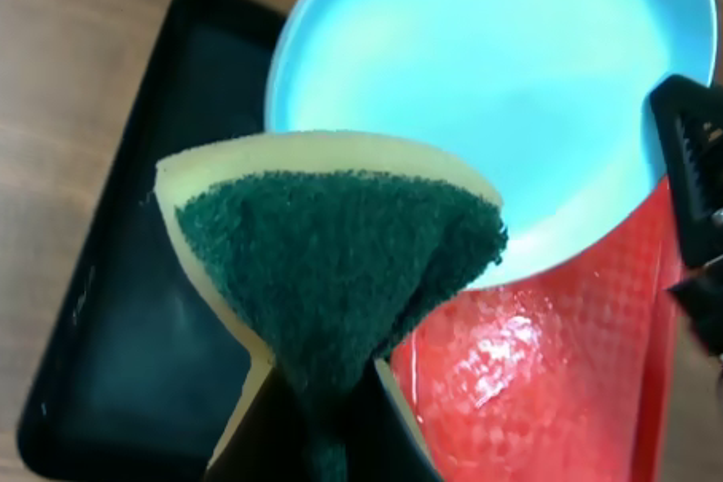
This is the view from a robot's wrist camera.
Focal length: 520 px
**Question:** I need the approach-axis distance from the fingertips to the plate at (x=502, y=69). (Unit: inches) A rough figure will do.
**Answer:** 6 inches

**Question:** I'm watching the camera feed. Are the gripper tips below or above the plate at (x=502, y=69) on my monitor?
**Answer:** below

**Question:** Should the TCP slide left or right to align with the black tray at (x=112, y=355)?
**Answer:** left

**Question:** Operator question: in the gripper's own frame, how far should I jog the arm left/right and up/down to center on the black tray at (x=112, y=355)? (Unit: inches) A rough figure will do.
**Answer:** left by 5 inches, down by 5 inches

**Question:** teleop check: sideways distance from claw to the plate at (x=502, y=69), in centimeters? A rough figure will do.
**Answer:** right by 8 centimeters

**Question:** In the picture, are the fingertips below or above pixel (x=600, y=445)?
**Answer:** above

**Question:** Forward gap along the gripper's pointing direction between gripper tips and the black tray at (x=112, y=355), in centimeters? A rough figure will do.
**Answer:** 15 centimeters

